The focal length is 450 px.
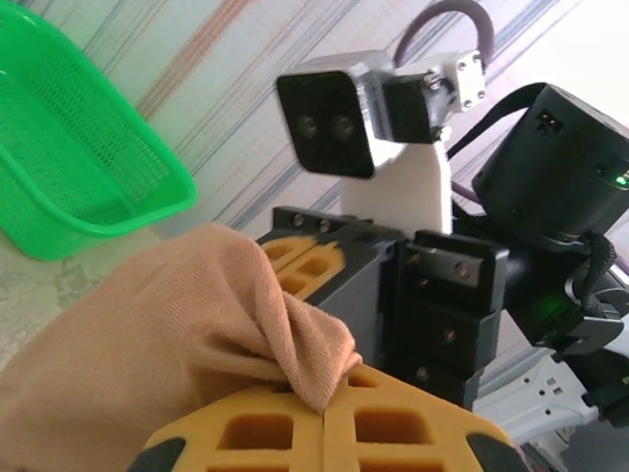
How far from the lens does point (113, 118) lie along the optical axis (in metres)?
0.648

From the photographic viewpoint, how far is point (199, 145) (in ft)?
2.305

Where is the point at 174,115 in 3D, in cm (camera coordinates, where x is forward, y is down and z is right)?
(68.7, -18.6, -21.5)

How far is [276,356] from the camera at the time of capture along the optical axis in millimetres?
76

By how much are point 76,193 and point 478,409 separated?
0.557m

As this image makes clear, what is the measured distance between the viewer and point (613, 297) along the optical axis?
0.261m

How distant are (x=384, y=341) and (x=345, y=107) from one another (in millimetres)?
84

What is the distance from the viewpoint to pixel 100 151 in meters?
0.658

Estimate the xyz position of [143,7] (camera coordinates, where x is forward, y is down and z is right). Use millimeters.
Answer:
(630, -327, -245)

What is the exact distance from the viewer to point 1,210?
46.1 cm

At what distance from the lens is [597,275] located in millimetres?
235

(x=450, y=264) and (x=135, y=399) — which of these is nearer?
(x=135, y=399)

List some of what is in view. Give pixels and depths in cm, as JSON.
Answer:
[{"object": "t-shirt", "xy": [149, 335], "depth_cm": 8.5}]

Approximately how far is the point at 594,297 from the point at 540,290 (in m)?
0.029

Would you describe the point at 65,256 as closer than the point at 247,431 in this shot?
No

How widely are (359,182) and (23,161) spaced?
543 mm

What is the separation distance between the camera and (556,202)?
0.644 ft
